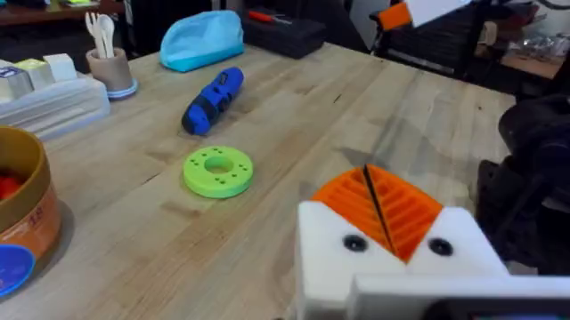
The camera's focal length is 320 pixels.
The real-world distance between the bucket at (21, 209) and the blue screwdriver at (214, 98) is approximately 32.4cm.
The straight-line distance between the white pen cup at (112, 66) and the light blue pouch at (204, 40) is 22.8cm.
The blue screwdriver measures 5.1cm across.
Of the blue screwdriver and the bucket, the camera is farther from the blue screwdriver.
